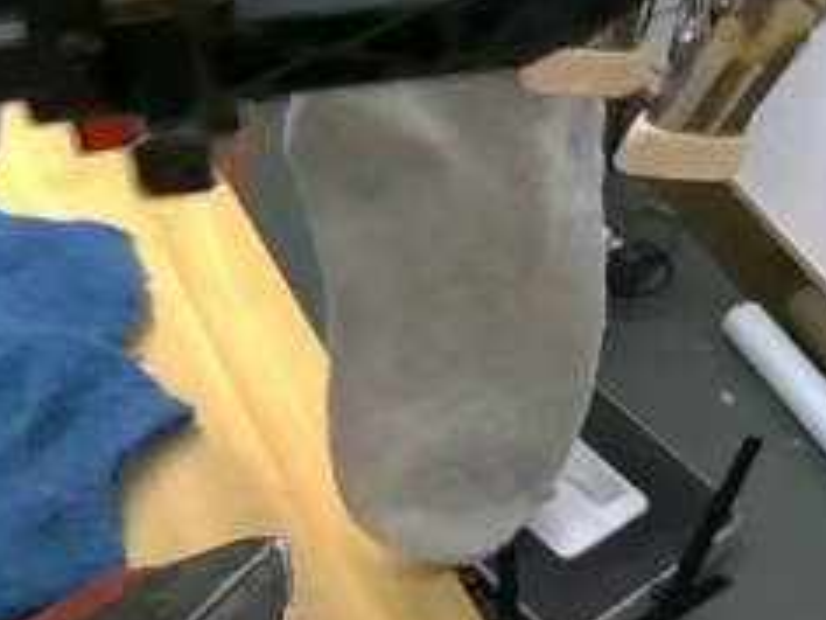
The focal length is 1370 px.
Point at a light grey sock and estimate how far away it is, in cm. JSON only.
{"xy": [456, 187], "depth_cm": 29.2}
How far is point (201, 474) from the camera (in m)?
0.42
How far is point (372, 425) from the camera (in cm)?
35.1
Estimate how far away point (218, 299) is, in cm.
48.1
